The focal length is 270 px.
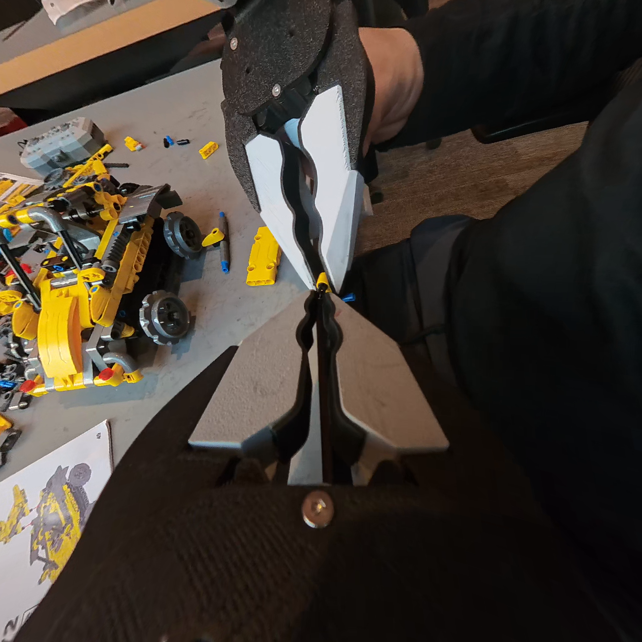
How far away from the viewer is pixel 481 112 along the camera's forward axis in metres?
0.236

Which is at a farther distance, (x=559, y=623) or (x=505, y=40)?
(x=505, y=40)

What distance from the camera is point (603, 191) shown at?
0.423 ft

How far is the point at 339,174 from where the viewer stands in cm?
13.6

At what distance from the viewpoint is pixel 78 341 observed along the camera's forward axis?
18.0 centimetres

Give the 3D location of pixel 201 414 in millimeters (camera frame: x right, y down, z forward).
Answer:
(-32, 25, 72)

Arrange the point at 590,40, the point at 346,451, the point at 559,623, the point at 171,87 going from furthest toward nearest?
the point at 171,87, the point at 590,40, the point at 346,451, the point at 559,623

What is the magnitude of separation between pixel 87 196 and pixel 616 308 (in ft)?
0.999

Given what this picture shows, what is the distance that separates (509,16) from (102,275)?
33.0cm

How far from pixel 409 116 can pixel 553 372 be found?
0.211 meters

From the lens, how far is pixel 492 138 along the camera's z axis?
0.969 ft

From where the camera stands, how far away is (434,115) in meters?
0.227

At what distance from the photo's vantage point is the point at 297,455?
154 mm

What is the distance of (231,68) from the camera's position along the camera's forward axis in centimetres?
15.6

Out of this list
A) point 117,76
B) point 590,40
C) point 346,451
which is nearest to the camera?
point 346,451

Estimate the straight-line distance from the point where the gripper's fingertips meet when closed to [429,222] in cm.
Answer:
25.6

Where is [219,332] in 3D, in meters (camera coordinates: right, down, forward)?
(-0.078, 0.009, 0.205)

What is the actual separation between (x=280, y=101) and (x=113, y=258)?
0.151m

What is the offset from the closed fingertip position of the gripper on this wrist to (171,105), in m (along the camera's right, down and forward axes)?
(-0.231, -0.317, 0.262)

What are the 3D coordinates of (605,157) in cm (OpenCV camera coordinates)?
(14.2, -8.2, 13.5)

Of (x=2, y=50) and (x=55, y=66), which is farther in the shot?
(x=2, y=50)

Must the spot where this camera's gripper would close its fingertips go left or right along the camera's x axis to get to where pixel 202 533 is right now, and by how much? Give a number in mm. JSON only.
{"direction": "left", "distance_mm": 20}

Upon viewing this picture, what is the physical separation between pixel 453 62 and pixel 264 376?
0.881ft

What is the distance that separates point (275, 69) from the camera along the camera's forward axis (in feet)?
0.466

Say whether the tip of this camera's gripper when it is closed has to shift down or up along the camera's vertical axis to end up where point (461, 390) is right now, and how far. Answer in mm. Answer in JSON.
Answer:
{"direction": "down", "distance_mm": 72}

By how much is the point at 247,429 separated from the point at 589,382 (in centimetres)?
15.9

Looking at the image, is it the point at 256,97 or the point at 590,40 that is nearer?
the point at 256,97
